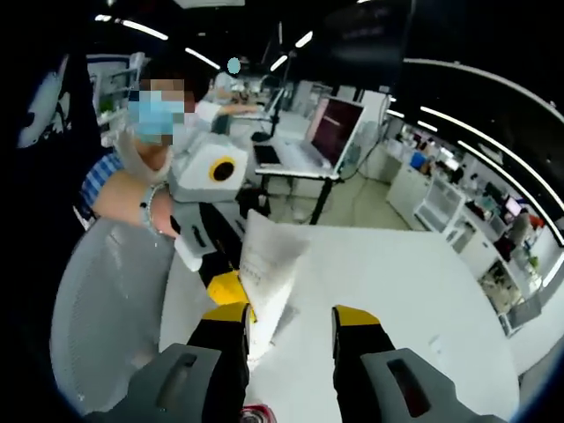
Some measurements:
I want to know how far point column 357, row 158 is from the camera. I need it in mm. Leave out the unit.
3574
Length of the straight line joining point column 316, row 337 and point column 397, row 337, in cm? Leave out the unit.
19.8
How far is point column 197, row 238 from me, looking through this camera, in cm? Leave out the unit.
15.1
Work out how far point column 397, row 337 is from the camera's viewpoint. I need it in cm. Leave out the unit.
31.2
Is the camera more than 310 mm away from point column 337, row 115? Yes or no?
yes
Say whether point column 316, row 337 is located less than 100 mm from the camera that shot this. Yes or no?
no
